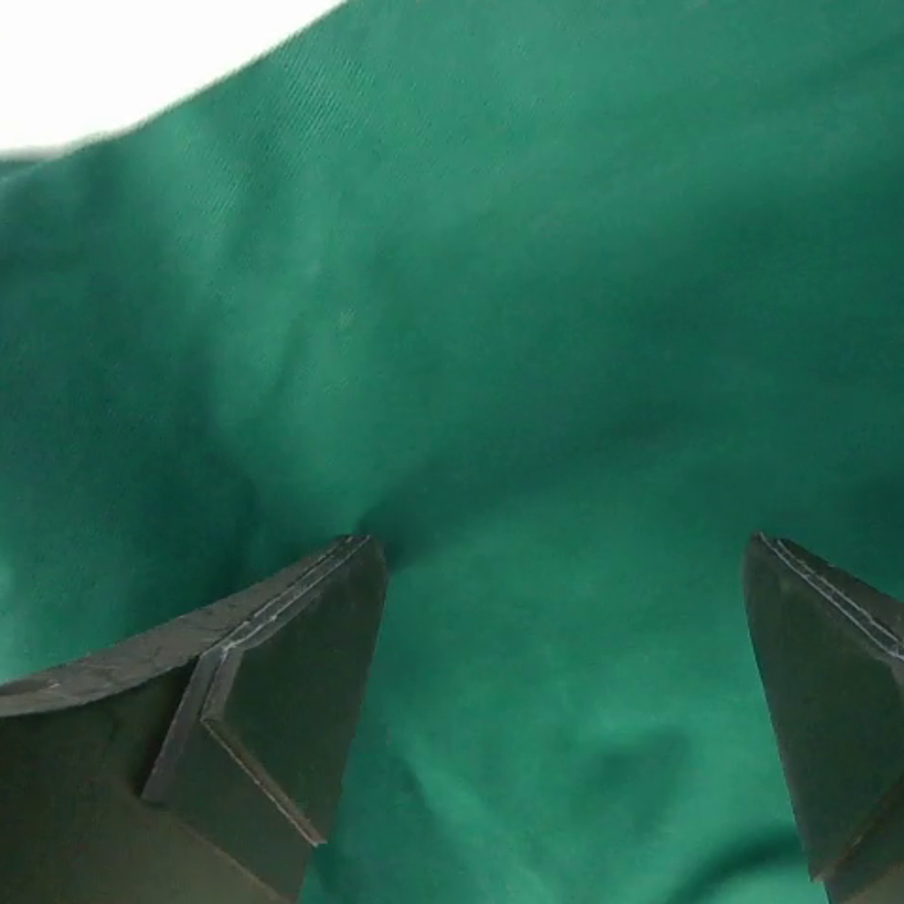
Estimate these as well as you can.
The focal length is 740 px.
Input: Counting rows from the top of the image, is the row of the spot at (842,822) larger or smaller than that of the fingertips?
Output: larger
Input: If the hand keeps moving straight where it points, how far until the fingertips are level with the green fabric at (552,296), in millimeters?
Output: 28
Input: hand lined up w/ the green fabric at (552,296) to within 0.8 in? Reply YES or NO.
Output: NO
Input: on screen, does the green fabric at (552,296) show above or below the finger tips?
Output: above
